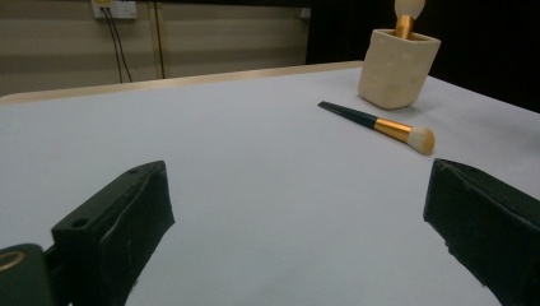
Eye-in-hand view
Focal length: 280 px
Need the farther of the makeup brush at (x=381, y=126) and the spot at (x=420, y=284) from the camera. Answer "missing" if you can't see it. The makeup brush at (x=381, y=126)
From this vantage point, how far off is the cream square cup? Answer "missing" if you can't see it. 40.2cm
